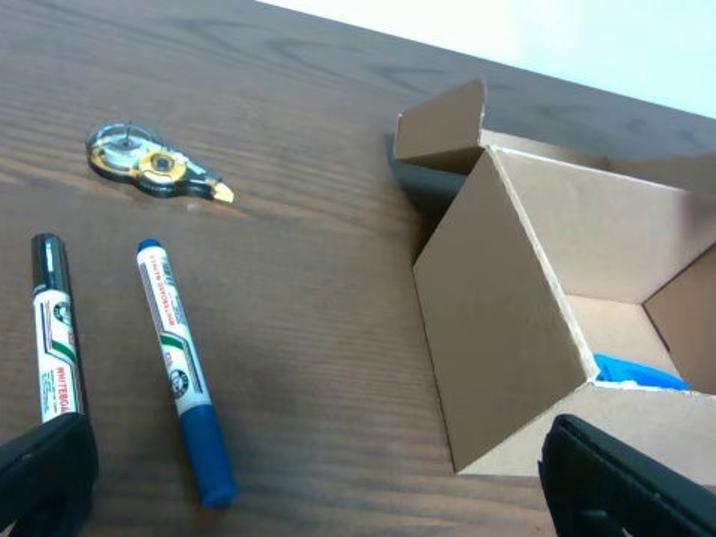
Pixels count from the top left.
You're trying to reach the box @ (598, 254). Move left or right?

right

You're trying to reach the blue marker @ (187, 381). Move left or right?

left

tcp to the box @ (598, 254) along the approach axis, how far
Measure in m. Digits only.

0.222

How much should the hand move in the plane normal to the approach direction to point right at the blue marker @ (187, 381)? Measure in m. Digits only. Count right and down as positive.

[-0.056, 0.066]

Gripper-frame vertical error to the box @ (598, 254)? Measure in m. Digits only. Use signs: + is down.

0.060

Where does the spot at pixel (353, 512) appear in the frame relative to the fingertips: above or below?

below

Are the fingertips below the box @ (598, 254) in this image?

yes

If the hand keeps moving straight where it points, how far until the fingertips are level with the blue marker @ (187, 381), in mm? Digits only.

99

